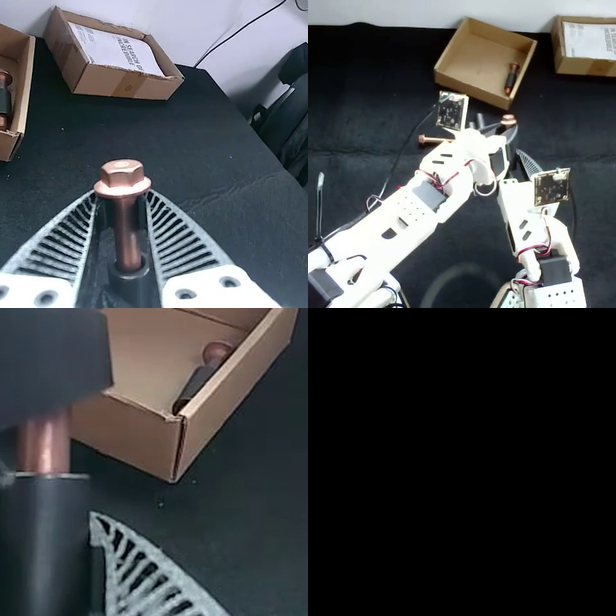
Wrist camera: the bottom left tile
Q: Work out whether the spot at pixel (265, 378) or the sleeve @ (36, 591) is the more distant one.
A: the spot at pixel (265, 378)
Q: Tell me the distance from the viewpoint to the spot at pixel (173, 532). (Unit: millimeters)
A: 291 millimeters
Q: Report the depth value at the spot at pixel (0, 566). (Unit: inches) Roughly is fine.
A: 5 inches
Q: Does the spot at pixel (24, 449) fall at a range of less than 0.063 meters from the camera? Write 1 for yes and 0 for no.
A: 0
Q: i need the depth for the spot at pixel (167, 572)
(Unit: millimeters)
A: 112 millimeters
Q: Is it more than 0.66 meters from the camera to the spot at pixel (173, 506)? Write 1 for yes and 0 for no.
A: 0
